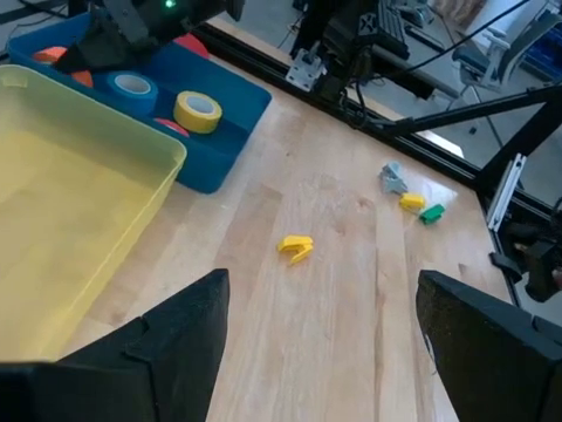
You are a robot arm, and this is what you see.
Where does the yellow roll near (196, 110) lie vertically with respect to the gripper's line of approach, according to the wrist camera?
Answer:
1.4cm up in the tool frame.
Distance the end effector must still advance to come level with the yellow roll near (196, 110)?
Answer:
Around 41.3cm to go.
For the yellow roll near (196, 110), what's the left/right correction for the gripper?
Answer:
Roughly 12.8cm left.
